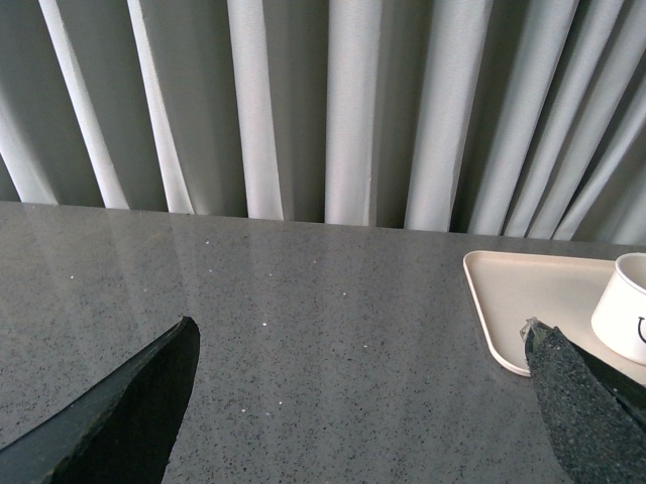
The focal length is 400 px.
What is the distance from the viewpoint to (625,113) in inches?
20.50

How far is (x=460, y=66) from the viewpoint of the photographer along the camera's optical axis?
505 millimetres

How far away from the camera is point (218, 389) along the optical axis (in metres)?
0.380

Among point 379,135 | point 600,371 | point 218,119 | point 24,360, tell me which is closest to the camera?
point 600,371

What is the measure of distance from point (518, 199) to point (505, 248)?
79mm

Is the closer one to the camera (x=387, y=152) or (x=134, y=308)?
(x=134, y=308)

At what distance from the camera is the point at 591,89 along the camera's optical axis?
0.500 metres

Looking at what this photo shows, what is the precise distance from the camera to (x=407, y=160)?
2.067ft

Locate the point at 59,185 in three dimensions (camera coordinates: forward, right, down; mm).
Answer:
(702, -463, -110)

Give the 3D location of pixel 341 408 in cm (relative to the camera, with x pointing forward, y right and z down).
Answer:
(36.5, 1.8, 14.7)

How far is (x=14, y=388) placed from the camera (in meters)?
0.379

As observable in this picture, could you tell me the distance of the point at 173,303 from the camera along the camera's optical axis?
48.8cm

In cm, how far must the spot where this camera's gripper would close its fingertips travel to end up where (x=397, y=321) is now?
38.0

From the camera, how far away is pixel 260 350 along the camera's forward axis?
0.424 meters

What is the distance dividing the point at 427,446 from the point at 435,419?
2.8 centimetres

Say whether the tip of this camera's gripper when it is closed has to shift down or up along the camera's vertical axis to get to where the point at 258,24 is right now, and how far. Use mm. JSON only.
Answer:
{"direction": "up", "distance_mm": 296}

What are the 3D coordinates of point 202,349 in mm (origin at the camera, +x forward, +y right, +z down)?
(423, -126, 108)

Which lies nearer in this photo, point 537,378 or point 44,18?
point 537,378

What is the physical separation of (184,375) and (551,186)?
633 millimetres

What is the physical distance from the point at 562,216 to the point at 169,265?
0.600 metres

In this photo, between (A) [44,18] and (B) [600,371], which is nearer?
(B) [600,371]

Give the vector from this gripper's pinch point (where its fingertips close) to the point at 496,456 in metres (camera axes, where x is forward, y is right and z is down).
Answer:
(0.228, 0.135, 0.151)

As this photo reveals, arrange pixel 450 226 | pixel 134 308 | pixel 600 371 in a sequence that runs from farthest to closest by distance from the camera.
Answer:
pixel 450 226, pixel 134 308, pixel 600 371

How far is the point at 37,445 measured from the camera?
0.060 meters

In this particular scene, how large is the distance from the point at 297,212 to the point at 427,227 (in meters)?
0.219

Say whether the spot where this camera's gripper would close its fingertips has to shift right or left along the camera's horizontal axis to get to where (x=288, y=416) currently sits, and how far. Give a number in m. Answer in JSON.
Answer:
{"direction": "left", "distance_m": 0.039}

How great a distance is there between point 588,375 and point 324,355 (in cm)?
35.8
